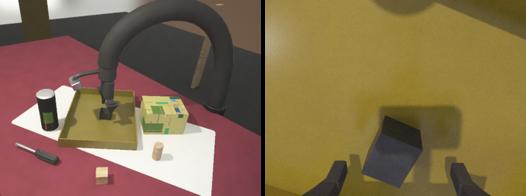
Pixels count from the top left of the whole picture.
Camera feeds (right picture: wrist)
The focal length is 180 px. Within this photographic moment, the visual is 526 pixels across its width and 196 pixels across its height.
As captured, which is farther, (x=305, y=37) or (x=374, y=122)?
(x=374, y=122)

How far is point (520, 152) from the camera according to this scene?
0.157 m

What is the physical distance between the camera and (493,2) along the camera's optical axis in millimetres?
117

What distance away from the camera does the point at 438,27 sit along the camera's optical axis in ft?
0.408

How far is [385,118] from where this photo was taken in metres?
0.146

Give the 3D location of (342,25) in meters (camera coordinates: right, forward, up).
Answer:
(-0.038, 0.128, 0.051)

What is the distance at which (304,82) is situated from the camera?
0.145 m

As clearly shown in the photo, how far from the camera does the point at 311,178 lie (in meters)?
0.182

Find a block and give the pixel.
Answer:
[393,152]

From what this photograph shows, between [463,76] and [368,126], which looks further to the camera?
[368,126]

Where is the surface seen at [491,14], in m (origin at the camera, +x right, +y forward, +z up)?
(0.064, 0.120, 0.056)

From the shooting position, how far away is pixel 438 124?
152mm

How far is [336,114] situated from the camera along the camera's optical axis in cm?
15.4

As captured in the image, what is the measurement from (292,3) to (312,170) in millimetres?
148

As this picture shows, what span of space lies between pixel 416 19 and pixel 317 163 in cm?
15.6

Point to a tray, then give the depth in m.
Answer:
[401,78], 0.139 m

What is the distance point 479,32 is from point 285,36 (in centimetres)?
14.0

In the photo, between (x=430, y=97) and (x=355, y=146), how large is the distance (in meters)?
0.082

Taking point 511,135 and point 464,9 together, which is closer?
point 464,9
